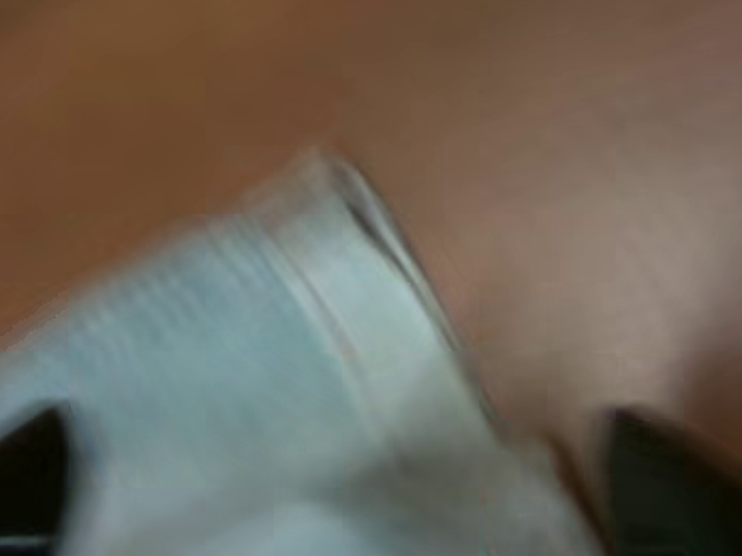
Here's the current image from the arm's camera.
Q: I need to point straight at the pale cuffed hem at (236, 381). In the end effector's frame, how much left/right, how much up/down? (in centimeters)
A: 3.4 cm to the left, then 8.7 cm down
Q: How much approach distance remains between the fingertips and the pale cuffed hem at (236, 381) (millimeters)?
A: 114 mm
